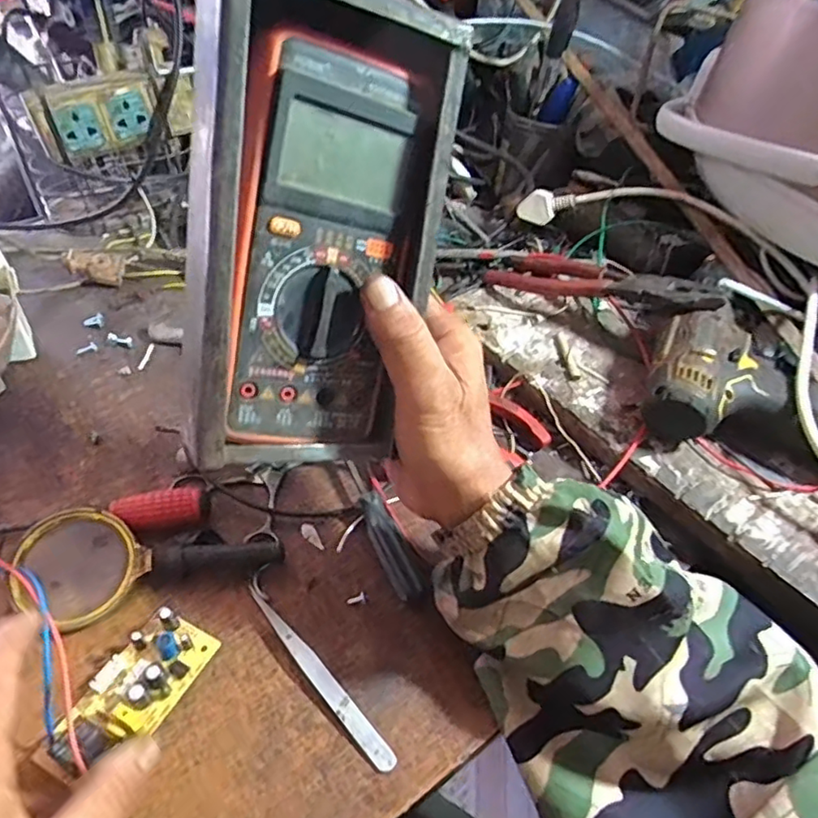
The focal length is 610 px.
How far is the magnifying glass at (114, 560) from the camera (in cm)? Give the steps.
Edges: (56, 624), (280, 545)
Actual size across the view ≈ 13.8 cm
Apparent size = √((280 - 56)² + (624 - 545)²) = 238 px
Distance = focal length × actual size / apparent size = 610 × 13.8 / 238 = 35.4 cm
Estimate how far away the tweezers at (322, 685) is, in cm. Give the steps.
Edges: (250, 582), (392, 770)
Actual size across the view ≈ 13.0 cm
Apparent size = √((392 - 250)² + (770 - 582)²) = 236 px
Distance = focal length × actual size / apparent size = 610 × 13.0 / 236 = 33.6 cm
